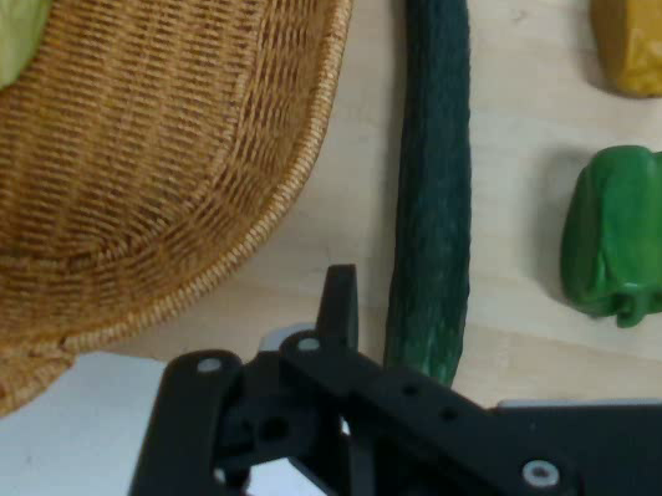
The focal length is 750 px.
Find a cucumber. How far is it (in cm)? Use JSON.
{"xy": [429, 287], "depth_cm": 35.5}
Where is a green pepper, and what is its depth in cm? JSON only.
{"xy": [640, 221], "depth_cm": 35.6}
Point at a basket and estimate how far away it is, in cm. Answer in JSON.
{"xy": [164, 119], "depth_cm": 38.6}
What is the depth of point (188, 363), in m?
0.130
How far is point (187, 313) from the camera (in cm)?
37.3
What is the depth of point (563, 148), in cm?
42.2
